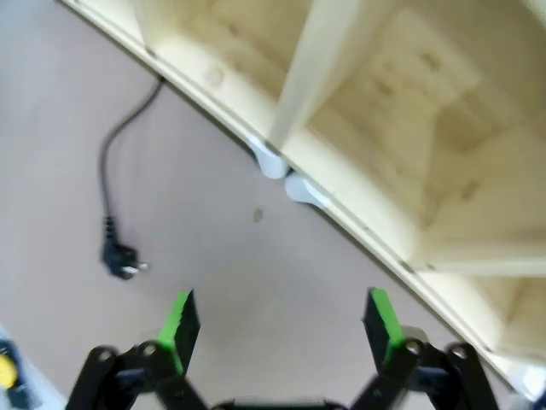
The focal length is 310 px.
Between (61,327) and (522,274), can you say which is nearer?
(522,274)

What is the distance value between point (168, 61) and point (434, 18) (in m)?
0.284

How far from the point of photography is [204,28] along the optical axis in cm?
31.2

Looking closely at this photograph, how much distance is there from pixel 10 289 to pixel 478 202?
1.813 feet

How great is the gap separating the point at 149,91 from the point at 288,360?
0.375 meters

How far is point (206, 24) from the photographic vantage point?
31.4 centimetres

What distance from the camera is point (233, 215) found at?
13.86 inches

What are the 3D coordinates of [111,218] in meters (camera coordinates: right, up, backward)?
(-0.178, -0.007, -0.309)

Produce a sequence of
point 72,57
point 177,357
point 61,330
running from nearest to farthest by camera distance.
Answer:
1. point 177,357
2. point 61,330
3. point 72,57

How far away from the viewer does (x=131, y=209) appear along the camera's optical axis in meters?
0.335

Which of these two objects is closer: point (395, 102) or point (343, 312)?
point (395, 102)

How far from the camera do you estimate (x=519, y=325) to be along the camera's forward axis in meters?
0.289

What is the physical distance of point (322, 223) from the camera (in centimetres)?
36.6

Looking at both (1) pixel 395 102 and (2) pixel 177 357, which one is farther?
(1) pixel 395 102

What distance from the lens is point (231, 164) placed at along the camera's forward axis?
1.183ft

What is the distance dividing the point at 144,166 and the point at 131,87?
11.4 cm

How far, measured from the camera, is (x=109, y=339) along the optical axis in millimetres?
308

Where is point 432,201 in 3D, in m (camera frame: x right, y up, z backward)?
(0.179, 0.012, -0.319)

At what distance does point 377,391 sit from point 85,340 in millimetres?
358

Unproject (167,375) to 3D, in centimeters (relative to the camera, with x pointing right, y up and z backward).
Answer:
(-3.2, -4.9, -8.0)

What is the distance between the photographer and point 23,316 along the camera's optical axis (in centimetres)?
29.1

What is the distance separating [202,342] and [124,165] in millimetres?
227

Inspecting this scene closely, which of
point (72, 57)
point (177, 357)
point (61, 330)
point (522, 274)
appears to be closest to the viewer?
point (177, 357)
